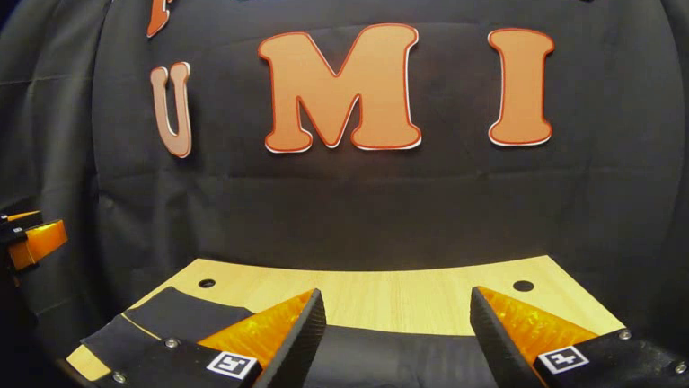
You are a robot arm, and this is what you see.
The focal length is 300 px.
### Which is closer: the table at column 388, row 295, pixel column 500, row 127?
pixel column 500, row 127

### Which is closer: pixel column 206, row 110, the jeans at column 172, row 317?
jeans at column 172, row 317

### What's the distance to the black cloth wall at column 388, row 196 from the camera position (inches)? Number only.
26.7

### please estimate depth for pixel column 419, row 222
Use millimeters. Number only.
698

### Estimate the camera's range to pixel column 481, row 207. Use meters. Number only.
0.661

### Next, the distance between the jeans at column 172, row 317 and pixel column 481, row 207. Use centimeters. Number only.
82.4

